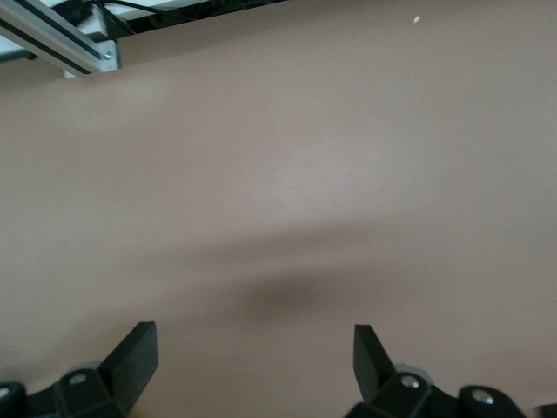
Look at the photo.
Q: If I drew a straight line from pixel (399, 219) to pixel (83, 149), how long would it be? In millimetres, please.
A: approximately 439 mm
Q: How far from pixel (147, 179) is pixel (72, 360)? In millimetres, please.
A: approximately 279 mm
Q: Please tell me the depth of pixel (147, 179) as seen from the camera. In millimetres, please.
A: approximately 459 mm
